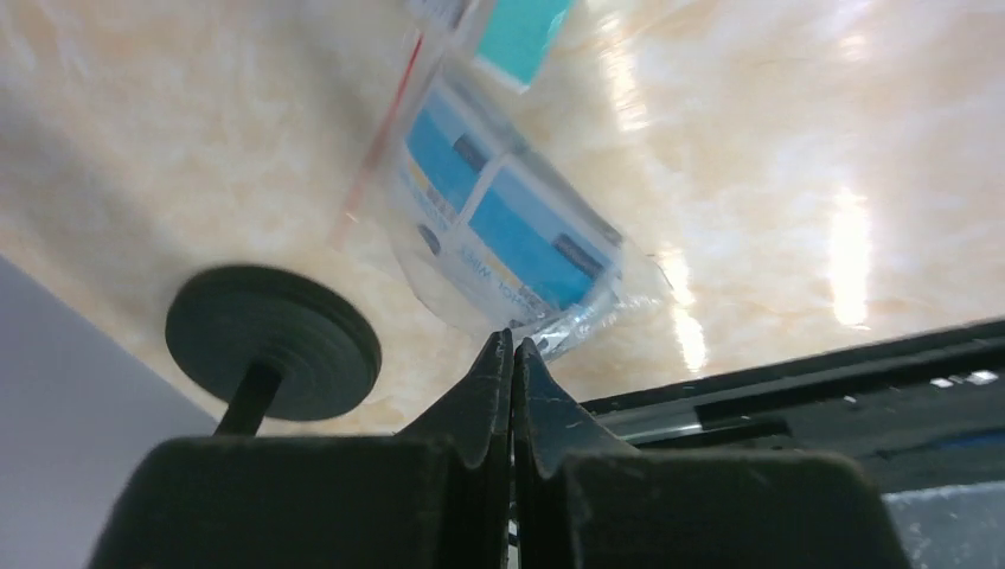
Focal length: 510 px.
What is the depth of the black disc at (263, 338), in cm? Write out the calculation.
True size ≈ 10.5 cm
Endpoints: (171, 306), (374, 378)
Apparent size = sqrt((374 - 171)^2 + (378 - 306)^2) = 215 px
Depth = focal length * true size / apparent size = 510 * 10.5 / 215 = 24.9 cm
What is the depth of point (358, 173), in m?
0.21
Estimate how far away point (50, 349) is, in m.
0.28
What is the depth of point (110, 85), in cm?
18.8
